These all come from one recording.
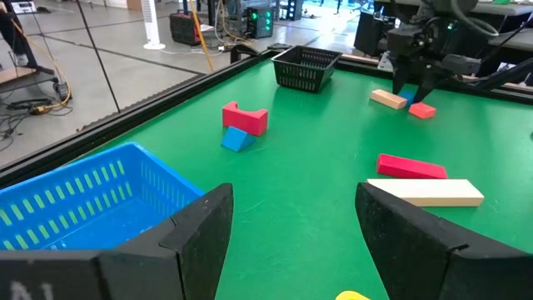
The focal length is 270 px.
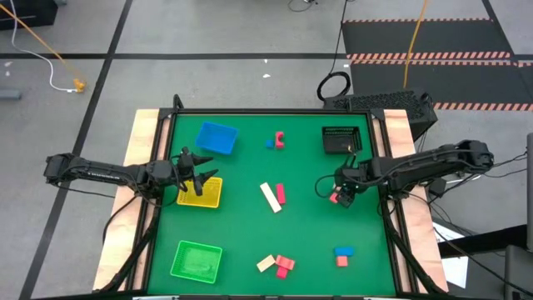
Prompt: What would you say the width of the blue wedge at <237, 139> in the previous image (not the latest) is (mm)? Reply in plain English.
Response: The real width of the blue wedge at <237, 139> in the previous image (not the latest) is roughly 35 millimetres.

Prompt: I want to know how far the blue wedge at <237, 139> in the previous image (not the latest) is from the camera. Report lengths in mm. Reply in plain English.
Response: The blue wedge at <237, 139> in the previous image (not the latest) is at a depth of 353 millimetres.

